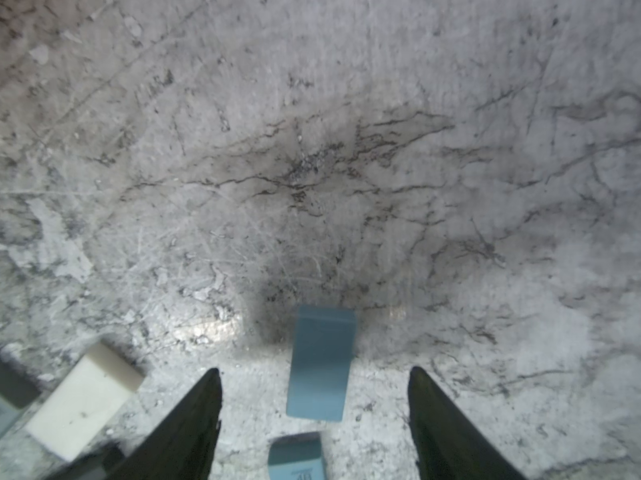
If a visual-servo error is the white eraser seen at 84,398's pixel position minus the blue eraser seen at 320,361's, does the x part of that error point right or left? left
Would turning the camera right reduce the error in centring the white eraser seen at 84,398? no
